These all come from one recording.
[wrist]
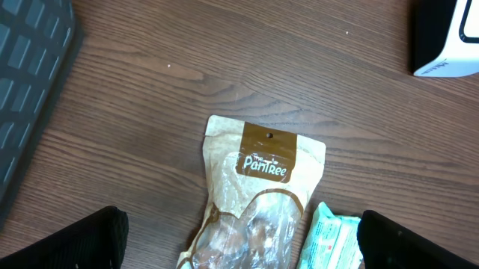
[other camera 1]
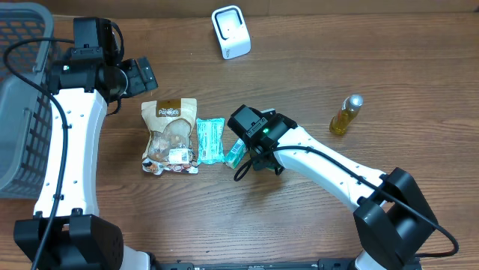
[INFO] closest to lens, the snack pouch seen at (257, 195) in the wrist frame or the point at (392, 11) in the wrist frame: The snack pouch seen at (257, 195) in the wrist frame.
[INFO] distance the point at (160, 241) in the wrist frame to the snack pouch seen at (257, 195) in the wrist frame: 132 millimeters.
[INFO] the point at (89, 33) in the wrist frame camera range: 293 millimeters.
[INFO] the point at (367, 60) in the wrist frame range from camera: 330 millimeters.
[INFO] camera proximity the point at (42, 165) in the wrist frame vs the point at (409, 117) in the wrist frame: The point at (42, 165) in the wrist frame.
